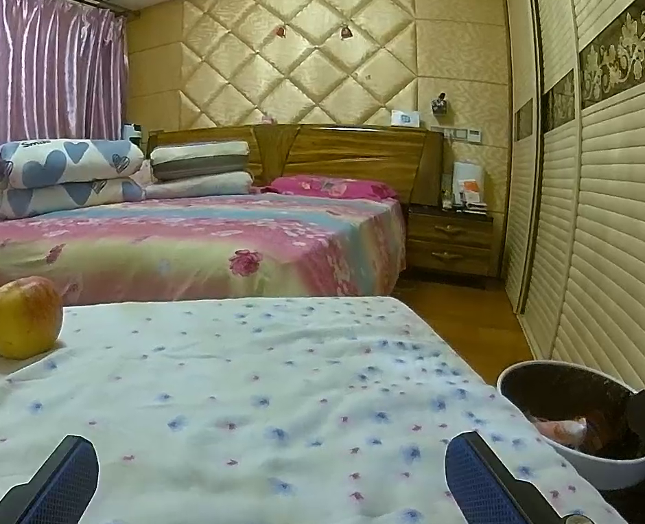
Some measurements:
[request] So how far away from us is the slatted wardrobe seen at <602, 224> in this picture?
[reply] Roughly 97.3 cm.
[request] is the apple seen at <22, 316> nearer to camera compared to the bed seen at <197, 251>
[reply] Yes.
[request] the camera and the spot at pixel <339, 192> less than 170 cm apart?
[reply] No.
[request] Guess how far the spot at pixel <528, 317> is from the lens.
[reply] Roughly 182.7 cm.
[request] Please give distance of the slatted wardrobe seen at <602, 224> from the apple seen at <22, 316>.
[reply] Roughly 124.6 cm.
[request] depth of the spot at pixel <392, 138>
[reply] Roughly 262.2 cm.
